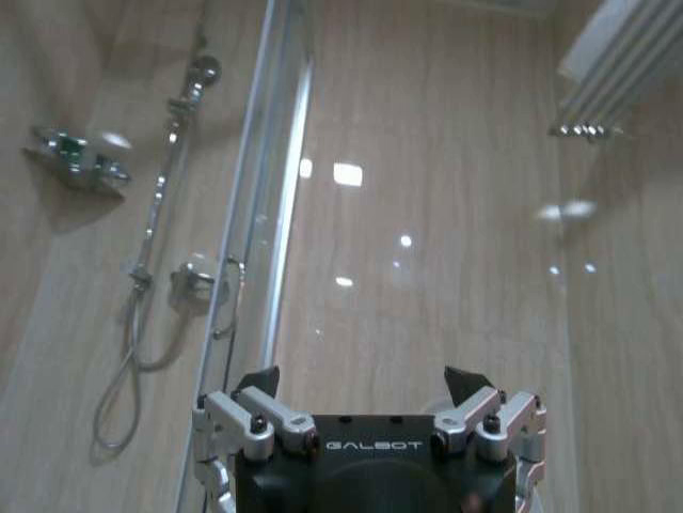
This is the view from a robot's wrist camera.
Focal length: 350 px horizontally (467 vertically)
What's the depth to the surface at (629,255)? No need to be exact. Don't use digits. One hundred five centimetres.
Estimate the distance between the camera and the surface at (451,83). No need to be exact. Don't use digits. One hundred fifty-four centimetres.
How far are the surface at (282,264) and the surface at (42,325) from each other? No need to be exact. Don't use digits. Eighty-five centimetres.
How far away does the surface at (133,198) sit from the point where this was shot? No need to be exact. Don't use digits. One hundred thirty-four centimetres.
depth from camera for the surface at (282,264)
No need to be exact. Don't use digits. One hundred twenty-seven centimetres.
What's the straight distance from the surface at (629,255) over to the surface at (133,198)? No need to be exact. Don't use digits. One hundred seventy-two centimetres.
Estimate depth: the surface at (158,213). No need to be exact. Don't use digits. One hundred thirty-three centimetres.
